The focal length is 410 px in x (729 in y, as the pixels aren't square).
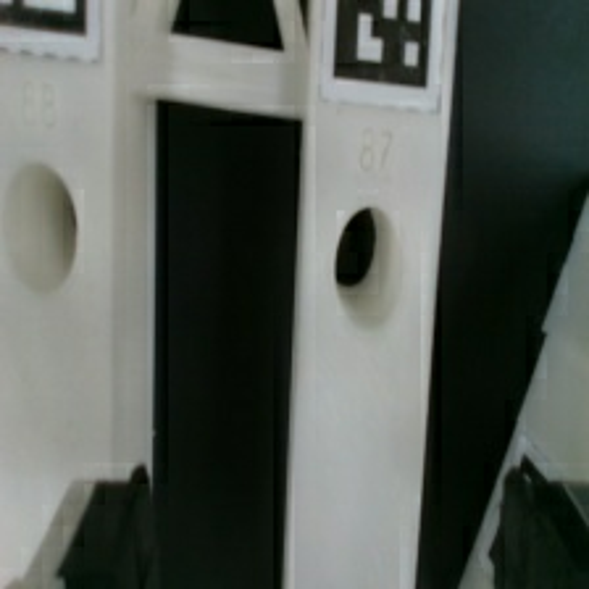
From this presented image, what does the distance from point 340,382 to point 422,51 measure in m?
0.044

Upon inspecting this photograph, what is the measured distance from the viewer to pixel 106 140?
8.7 cm

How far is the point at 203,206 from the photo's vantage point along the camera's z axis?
118 millimetres

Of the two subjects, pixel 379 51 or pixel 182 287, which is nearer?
pixel 379 51

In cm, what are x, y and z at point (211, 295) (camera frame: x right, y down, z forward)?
(-2.5, 0.1, 12.0)

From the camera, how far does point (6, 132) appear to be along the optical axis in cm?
8.5

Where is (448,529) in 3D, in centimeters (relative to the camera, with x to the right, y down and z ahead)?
(4.7, 4.2, 13.0)

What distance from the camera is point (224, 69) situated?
95 millimetres

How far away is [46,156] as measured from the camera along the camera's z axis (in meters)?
0.086

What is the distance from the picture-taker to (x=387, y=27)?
0.087 m

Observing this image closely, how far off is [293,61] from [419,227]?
0.035 m

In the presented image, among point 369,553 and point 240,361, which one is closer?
point 369,553

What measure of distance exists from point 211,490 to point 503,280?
0.094 metres

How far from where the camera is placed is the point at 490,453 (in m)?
0.129

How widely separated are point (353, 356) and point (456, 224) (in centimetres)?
4.8

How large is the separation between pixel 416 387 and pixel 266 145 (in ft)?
0.180

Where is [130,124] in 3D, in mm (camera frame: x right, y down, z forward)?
(-39, -21, 95)

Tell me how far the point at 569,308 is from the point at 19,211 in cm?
14.6

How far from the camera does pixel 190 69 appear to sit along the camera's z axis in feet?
0.310

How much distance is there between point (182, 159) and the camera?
0.116m

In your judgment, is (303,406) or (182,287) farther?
(182,287)
